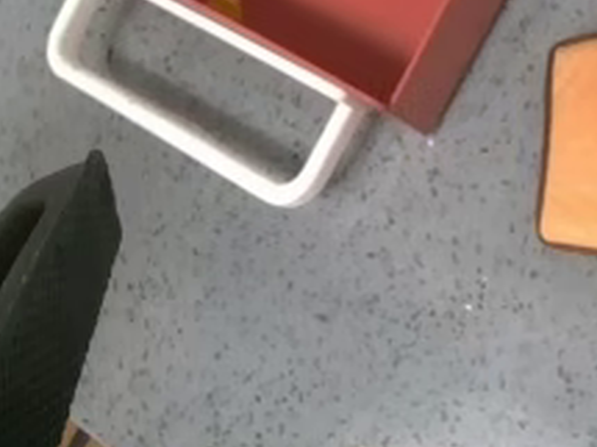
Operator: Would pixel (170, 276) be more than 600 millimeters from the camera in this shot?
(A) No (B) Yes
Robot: A
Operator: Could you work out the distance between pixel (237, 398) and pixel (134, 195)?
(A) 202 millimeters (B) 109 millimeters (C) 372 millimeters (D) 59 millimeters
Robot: B
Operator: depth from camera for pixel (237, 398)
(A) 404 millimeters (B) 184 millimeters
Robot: A
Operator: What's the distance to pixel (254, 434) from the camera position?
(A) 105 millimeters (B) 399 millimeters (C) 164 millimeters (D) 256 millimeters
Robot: B
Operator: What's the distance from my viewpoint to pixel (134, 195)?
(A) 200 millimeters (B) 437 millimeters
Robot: B
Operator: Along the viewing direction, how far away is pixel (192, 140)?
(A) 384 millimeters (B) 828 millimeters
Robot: A
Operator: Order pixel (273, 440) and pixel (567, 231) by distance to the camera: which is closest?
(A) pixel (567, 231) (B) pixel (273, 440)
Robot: A
